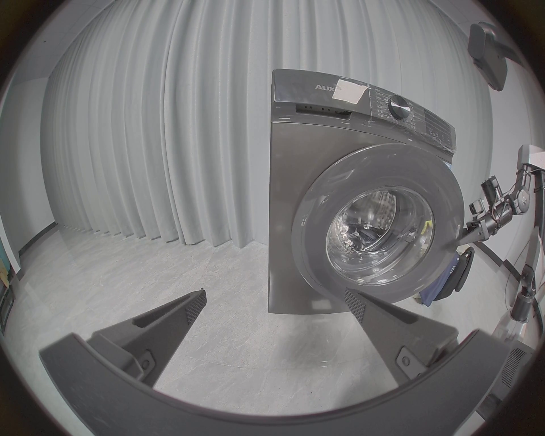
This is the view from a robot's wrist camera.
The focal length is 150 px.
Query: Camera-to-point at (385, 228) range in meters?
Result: 0.448
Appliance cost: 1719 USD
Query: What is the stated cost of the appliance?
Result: The stated cost of the appliance is 1719 USD.
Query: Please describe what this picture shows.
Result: A wide-angle view past two dark gripper fingers shows a dark grey front-loading washing machine standing before pale curtains, with a robotic arm visible at the right.
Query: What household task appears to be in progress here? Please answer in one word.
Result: Laundry
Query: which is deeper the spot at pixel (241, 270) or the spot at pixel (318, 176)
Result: spot at pixel (241, 270)
